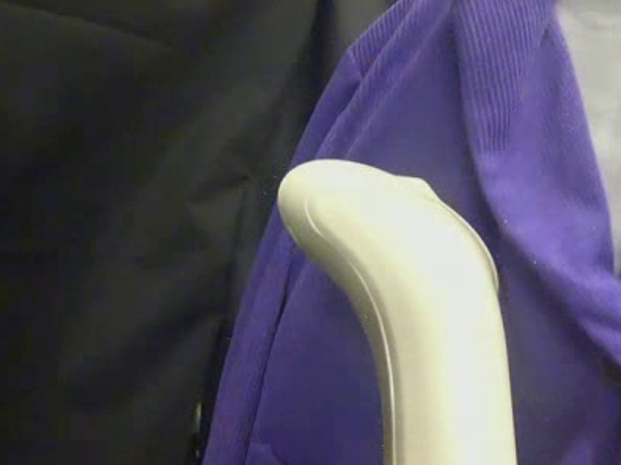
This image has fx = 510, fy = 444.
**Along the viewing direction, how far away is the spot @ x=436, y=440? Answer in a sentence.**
The spot @ x=436, y=440 appears at a camera distance of 0.104 m.

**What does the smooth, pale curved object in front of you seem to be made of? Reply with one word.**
Plastic

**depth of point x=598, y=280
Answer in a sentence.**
The range from the camera to point x=598, y=280 is 0.185 m.

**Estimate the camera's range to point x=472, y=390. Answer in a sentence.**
Measured from the camera, point x=472, y=390 is 0.109 m away.

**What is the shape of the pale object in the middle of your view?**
Long and curved, with a rounded end

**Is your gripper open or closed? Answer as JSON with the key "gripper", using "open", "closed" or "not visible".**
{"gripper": "not visible"}

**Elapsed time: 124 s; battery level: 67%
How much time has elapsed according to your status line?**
124 seconds

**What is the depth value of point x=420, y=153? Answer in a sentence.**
The photo places point x=420, y=153 at a depth of 0.253 m.

